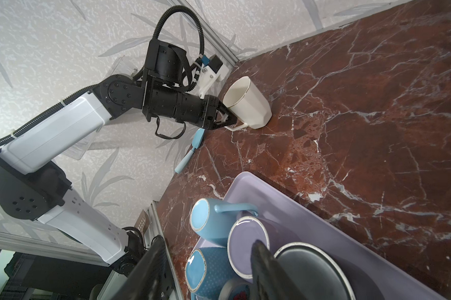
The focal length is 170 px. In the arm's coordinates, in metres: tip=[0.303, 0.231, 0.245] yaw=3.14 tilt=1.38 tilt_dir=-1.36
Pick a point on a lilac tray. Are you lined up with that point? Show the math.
Lilac tray: pixel (397, 285)
Spot straight below the gripper: (316, 285)
Offset right in the picture ≈ 0.046 m
Offset up in the picture ≈ 0.004 m
Picture right, in the arm's axes = (cos(yaw), sin(yaw)) = (cos(3.14), sin(3.14)) = (-1.000, 0.002)
Picture up, in the arm's axes = (-sin(yaw), cos(yaw)) = (-0.002, -1.000)
Move = offset right × picture right + offset up × picture up = 0.046 × (-1.000, 0.002) + 0.004 × (-0.002, -1.000) = (-0.046, -0.004) m
New position = tip + move = (0.303, 0.231) + (-0.046, -0.004) = (0.257, 0.227) m
Distance to move = √((-0.046)² + (-0.004)²) = 0.046 m
Lined up (within 0.02 m)? 0.046 ≥ 0.02, so no
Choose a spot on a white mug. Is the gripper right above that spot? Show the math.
White mug: pixel (245, 100)
Spot straight below the gripper: (316, 285)
Offset right in the picture ≈ -0.003 m
Offset up in the picture ≈ 0.315 m
Picture right, in the arm's axes = (cos(yaw), sin(yaw)) = (cos(3.14), sin(3.14)) = (-1.000, 0.002)
Picture up, in the arm's axes = (-sin(yaw), cos(yaw)) = (-0.002, -1.000)
Move = offset right × picture right + offset up × picture up = -0.003 × (-1.000, 0.002) + 0.315 × (-0.002, -1.000) = (0.002, -0.315) m
New position = tip + move = (0.303, 0.231) + (0.002, -0.315) = (0.305, -0.084) m
Distance to move = √(0.002² + (-0.315)²) = 0.315 m
Lined up (within 0.02 m)? 0.315 ≥ 0.02, so no
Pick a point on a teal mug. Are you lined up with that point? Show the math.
Teal mug: pixel (214, 213)
Spot straight below the gripper: (316, 285)
Offset right in the picture ≈ -0.126 m
Offset up in the picture ≈ 0.116 m
Picture right, in the arm's axes = (cos(yaw), sin(yaw)) = (cos(3.14), sin(3.14)) = (-1.000, 0.002)
Picture up, in the arm's axes = (-sin(yaw), cos(yaw)) = (-0.002, -1.000)
Move = offset right × picture right + offset up × picture up = -0.126 × (-1.000, 0.002) + 0.116 × (-0.002, -1.000) = (0.126, -0.116) m
New position = tip + move = (0.303, 0.231) + (0.126, -0.116) = (0.429, 0.115) m
Distance to move = √(0.126² + (-0.116)²) = 0.171 m
Lined up (within 0.02 m)? 0.171 ≥ 0.02, so no
